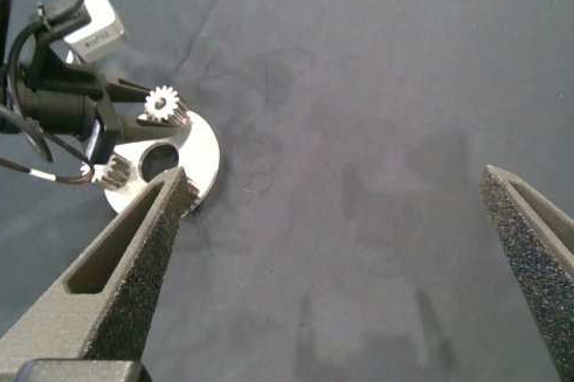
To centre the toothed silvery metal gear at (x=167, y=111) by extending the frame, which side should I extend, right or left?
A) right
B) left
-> B
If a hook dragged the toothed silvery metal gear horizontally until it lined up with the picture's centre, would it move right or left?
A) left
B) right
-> B
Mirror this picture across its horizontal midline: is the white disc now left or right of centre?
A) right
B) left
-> B
